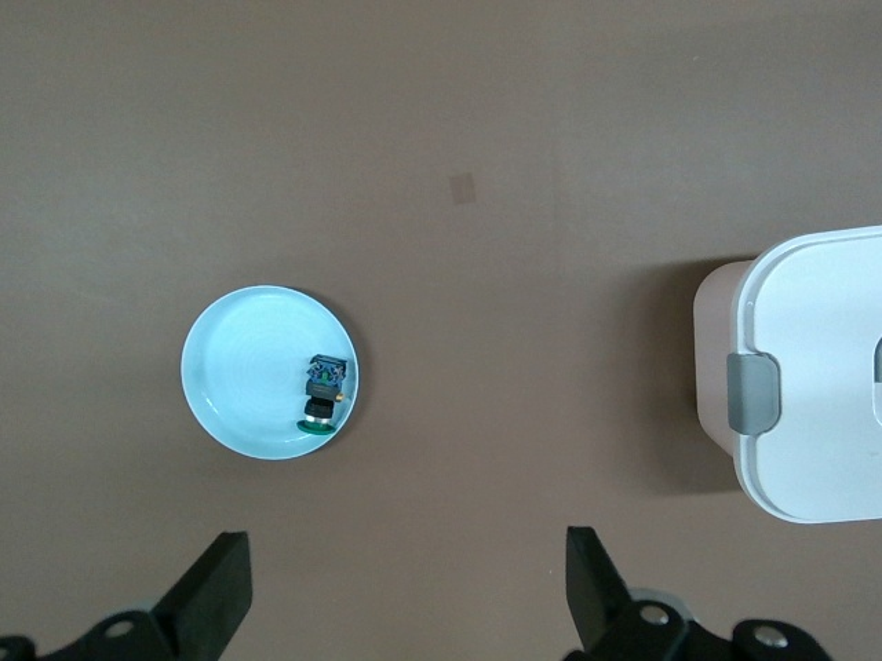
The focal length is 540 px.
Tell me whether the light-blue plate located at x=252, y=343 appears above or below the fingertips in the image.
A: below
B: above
B
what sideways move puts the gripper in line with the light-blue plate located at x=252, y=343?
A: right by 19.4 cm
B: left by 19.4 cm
B
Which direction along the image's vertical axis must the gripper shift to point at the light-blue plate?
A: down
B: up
B
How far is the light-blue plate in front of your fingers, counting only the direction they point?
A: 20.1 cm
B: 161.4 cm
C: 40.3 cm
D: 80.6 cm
C
